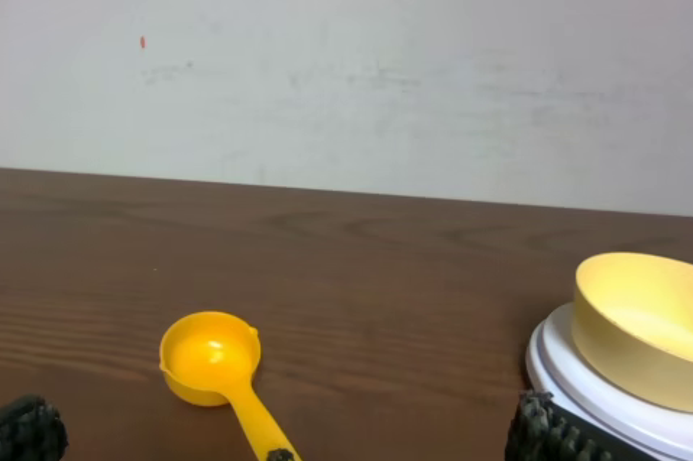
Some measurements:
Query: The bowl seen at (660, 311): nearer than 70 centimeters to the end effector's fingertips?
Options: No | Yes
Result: Yes
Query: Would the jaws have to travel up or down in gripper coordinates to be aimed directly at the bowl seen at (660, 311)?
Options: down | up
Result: down
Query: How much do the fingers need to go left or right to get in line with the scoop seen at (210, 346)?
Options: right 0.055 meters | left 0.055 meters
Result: left 0.055 meters
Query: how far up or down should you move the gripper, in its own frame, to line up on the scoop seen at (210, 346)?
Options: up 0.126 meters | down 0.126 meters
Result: down 0.126 meters
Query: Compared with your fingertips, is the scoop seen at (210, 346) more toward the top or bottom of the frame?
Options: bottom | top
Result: top
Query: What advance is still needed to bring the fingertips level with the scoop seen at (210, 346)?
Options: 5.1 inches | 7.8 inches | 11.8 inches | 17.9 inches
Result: 7.8 inches
